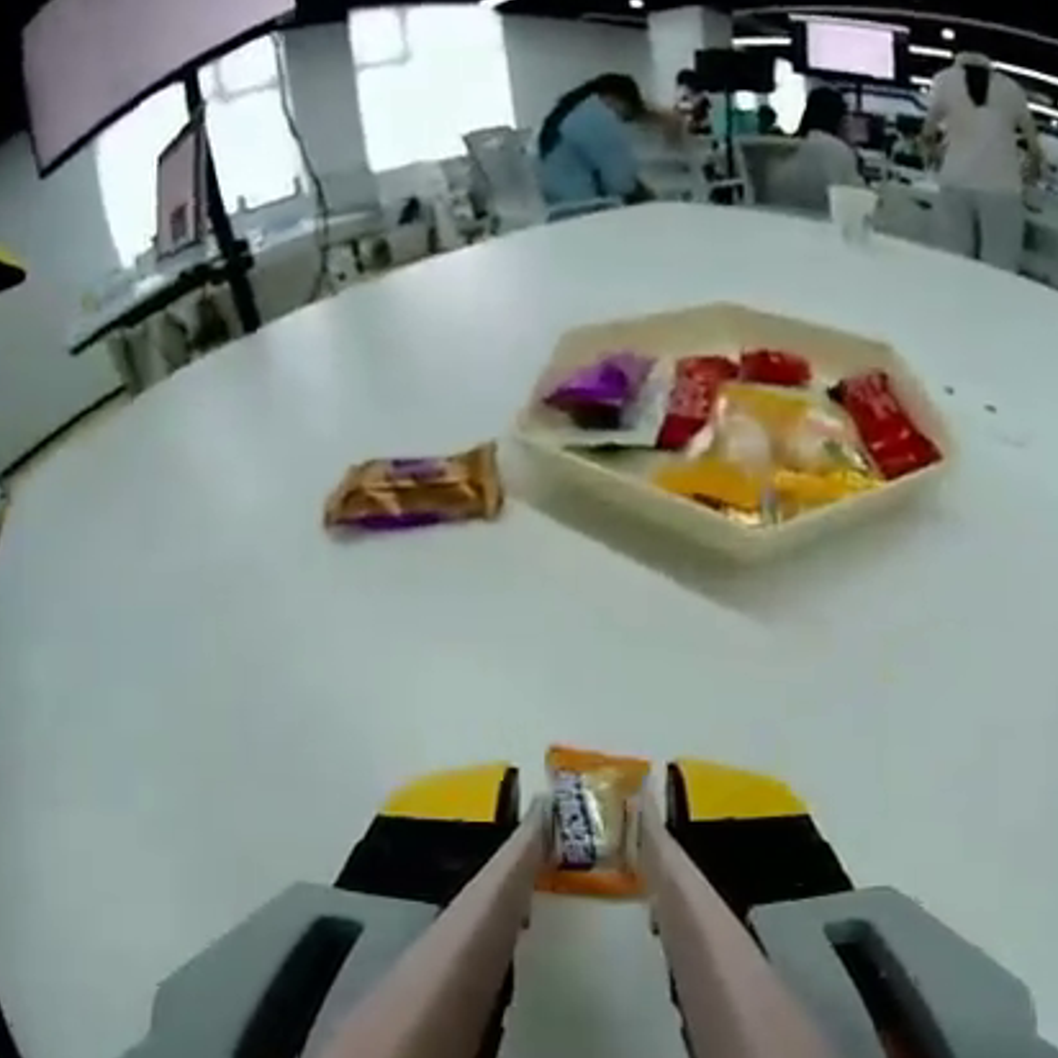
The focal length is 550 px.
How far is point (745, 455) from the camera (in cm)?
21.1
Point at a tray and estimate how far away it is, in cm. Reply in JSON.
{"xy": [715, 327], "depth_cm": 32.5}
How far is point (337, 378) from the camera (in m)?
0.378
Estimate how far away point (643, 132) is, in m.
1.842
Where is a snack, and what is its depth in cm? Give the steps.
Pixel: (389, 494)
Opposite edges: (406, 457), (417, 526)
Apparent span = √((417 - 406)² + (526 - 457)²) = 70 px
True span ≈ 3.0 cm
Depth = focal length · true span / apparent span = 550 · 3.0 / 70 = 23.6 cm
